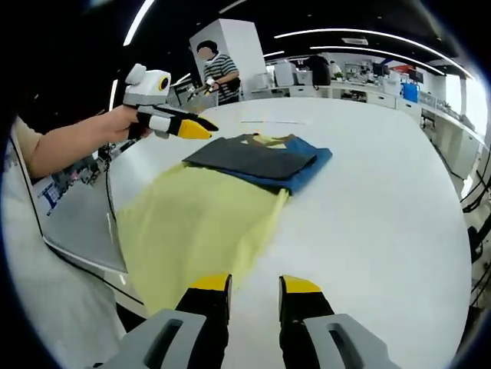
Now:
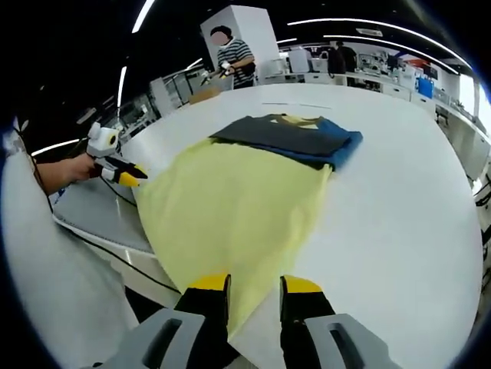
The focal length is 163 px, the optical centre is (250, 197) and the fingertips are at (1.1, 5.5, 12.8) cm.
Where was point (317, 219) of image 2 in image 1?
[268, 244]
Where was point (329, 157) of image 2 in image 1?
[287, 181]
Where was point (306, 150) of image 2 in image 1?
[266, 174]
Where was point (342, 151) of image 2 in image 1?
[304, 173]
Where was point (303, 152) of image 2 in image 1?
[263, 176]
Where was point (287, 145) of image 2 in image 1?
[249, 169]
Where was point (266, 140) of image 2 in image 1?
[231, 164]
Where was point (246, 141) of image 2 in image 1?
[213, 165]
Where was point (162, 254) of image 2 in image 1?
[134, 273]
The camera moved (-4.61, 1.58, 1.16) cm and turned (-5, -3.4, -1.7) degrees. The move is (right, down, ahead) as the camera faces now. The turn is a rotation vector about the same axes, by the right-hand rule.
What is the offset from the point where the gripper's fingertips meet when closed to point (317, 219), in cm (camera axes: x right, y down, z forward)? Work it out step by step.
Match in image 1: (268, 244)
Lens distortion: too large to triangulate
Estimated depth ~ 16.6 cm
Right of the camera ~ 7.3 cm
Down from the camera ~ 2.4 cm
Offset = (right, down, depth) - fingertips = (7.3, 2.4, 16.6) - (1.1, 5.5, 12.8) = (6.2, -3.1, 3.8) cm
Would closing now pinch that exact spot? no
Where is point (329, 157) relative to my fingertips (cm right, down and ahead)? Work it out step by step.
Match in image 1: (287, 181)
Lens distortion: too large to triangulate
Estimated depth ~ 21.2 cm
Right of the camera ~ 11.4 cm
Down from the camera ~ -5.8 cm
Offset = (right, down, depth) - fingertips = (11.4, -5.8, 21.2) - (1.1, 5.5, 12.8) = (10.3, -11.3, 8.4) cm
Would closing now pinch that exact spot? no
